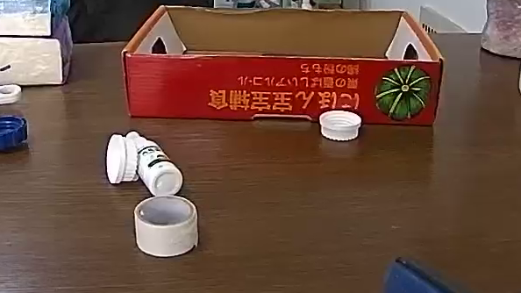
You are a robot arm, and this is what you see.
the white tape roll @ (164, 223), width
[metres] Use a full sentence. For the white tape roll @ (164, 223), the width is 0.044 m.
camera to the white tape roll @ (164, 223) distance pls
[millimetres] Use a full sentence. The white tape roll @ (164, 223) sits 487 mm from the camera.
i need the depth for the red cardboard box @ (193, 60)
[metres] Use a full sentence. The red cardboard box @ (193, 60) lies at roughly 0.667 m from the camera.
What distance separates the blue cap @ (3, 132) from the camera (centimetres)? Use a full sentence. The estimated depth of the blue cap @ (3, 132) from the camera is 63.2 cm.
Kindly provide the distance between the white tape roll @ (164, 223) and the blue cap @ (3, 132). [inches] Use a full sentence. Measured point to point, the white tape roll @ (164, 223) and the blue cap @ (3, 132) are 8.9 in apart.
